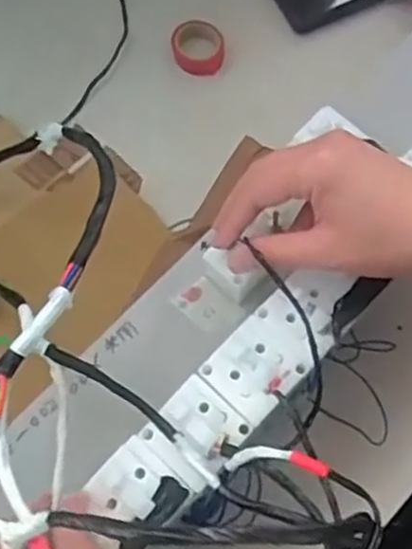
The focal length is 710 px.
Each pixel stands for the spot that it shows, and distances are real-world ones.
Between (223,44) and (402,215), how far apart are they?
294mm

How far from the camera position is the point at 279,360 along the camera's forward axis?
1.327 ft

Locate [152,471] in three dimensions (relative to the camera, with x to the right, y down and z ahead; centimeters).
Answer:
(-2.8, 10.4, 38.8)

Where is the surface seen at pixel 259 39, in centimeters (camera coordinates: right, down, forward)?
(4.4, -19.8, 58.4)

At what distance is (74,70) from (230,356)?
0.33 metres

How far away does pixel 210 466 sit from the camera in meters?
0.38

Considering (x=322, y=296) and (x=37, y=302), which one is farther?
(x=37, y=302)

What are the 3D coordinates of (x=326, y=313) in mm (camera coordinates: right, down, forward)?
(69, 22, 406)

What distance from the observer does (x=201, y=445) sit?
1.273ft

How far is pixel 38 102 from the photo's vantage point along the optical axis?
24.03 inches

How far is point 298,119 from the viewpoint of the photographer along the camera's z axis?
0.56 meters

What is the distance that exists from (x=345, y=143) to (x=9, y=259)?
0.29 meters

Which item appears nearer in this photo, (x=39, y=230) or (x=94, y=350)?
(x=94, y=350)

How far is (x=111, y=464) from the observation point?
388 millimetres

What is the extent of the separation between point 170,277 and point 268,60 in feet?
0.74

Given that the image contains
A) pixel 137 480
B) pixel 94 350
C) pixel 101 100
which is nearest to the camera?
pixel 137 480

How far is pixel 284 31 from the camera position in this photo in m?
0.59

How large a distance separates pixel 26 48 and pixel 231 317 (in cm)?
33.1

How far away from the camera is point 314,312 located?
406 mm

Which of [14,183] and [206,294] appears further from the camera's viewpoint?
[14,183]

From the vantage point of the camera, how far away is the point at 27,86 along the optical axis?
2.018 feet

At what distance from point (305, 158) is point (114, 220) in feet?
0.64

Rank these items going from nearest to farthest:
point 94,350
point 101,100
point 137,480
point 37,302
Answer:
point 137,480 → point 94,350 → point 37,302 → point 101,100
